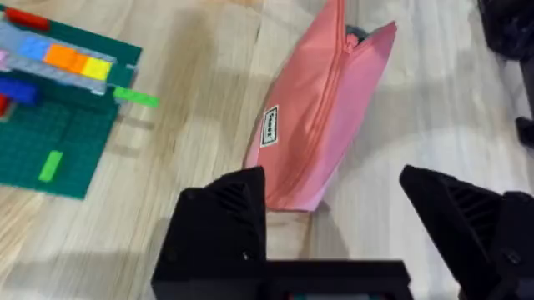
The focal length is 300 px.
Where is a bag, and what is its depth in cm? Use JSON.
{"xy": [321, 109], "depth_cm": 23.6}
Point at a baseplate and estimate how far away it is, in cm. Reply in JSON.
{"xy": [50, 125], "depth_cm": 25.1}
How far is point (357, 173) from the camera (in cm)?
33.6
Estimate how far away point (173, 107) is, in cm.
29.6
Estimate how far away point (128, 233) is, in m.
0.246
